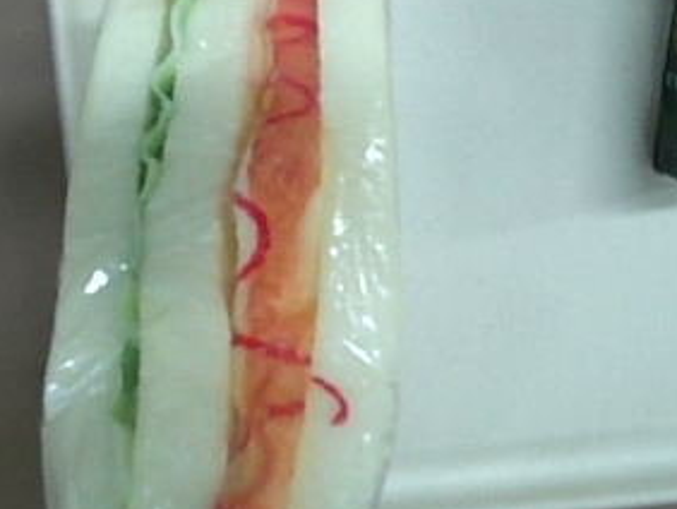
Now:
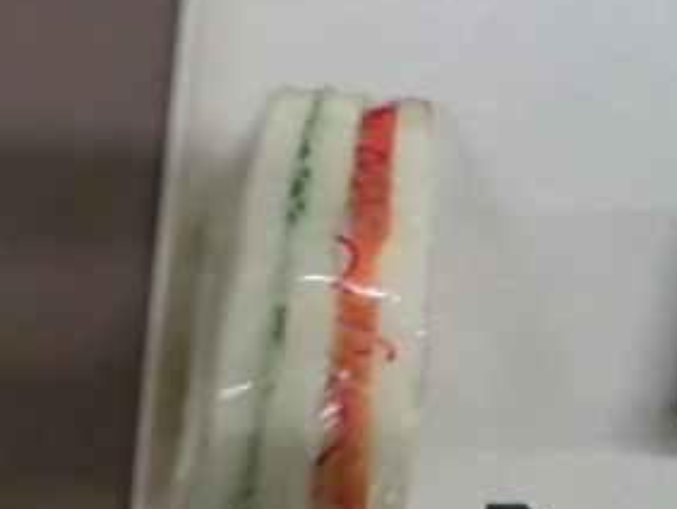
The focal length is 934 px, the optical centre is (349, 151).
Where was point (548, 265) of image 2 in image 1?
[485, 28]
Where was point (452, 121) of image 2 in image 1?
out of view
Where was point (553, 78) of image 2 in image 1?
out of view
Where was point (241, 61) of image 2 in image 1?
out of view
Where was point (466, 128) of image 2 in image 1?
out of view
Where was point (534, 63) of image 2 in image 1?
out of view
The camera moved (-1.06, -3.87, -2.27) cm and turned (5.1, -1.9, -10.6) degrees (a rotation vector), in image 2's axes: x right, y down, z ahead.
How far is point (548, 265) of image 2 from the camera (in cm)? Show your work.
Match in image 1: (485, 28)
Lens distortion: small
Without the rotation = (485, 28) rotated by (-5.1, 1.9, 10.6) degrees = (528, 141)
Shift in y = 141 - 265 = -124 px
Pixels from centre = 141 - 151 = -10 px
Depth = (focal length × move down - pixels from centre × move ahead) / shift = (934 × (-3.87) - (-10) × (-2.27)) / (-124) = (-3614.58 - 22.7) / (-124) = -3637.28 / (-124) = 29.3 cm
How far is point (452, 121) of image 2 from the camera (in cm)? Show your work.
Match in image 1: out of view, so can't triangulate
Depth ≈ 28.8 cm
